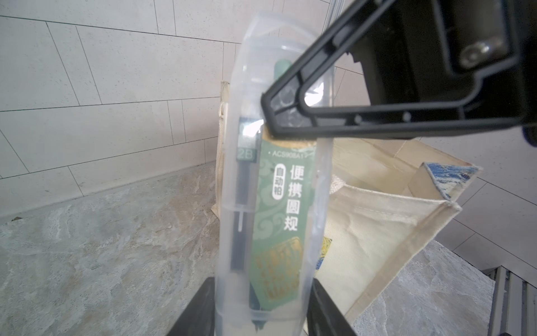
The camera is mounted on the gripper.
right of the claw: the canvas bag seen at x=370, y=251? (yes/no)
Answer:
Yes.
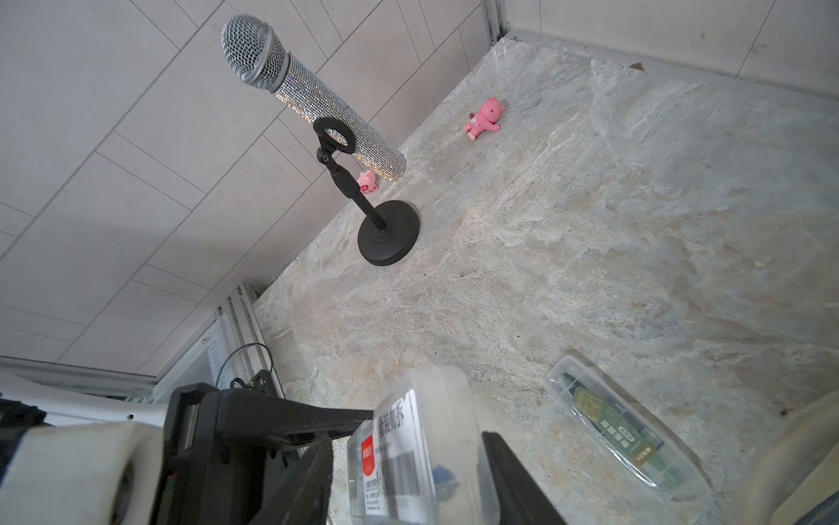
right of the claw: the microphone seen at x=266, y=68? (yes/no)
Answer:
No.
